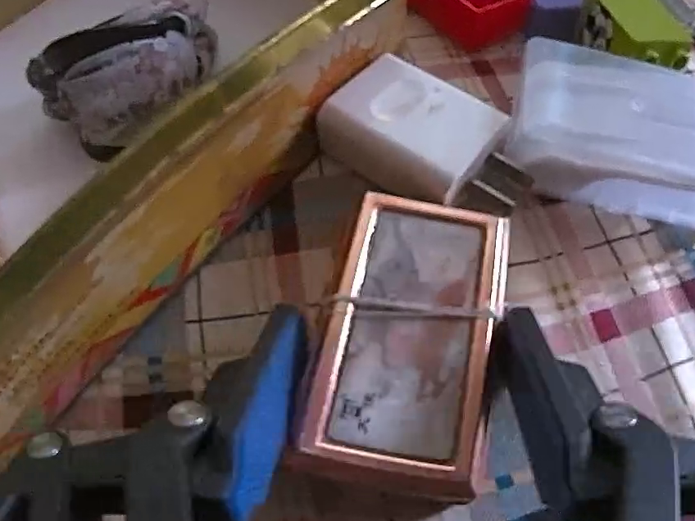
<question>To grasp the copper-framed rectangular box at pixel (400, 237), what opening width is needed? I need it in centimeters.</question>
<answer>~3.5 centimeters</answer>
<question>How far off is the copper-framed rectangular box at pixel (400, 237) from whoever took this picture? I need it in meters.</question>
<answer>~0.116 meters</answer>
